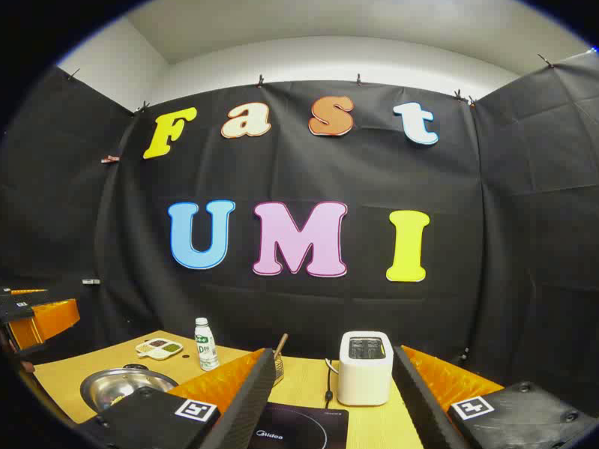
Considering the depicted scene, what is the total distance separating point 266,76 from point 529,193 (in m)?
1.58

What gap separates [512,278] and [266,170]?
3.821ft

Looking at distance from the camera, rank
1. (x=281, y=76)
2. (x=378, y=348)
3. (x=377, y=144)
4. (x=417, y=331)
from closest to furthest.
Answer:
1. (x=378, y=348)
2. (x=417, y=331)
3. (x=377, y=144)
4. (x=281, y=76)

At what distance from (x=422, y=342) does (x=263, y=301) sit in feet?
2.32

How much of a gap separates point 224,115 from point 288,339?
1.28 m

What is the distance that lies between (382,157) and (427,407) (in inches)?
42.16

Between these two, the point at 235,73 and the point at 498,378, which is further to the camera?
the point at 235,73

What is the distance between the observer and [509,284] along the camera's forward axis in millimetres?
662

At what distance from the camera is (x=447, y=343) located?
785 mm

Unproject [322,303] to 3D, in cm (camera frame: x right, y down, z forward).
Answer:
(8.7, 35.7, 91.0)

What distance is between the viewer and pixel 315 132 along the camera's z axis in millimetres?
1068

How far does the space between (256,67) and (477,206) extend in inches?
64.02

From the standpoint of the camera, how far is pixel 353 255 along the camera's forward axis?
0.93 metres

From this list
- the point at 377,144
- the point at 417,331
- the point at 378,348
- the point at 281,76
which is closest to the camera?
the point at 378,348

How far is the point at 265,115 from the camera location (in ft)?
3.65

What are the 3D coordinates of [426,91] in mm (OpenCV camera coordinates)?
(679, -899, 1054)

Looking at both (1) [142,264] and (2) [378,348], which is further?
(1) [142,264]

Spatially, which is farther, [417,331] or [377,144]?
[377,144]

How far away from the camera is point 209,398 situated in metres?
0.07

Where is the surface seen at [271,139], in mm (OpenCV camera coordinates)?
(-143, -452, 1076)

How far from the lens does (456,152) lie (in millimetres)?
943

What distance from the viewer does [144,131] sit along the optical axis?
3.998 feet

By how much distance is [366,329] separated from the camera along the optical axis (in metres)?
0.86
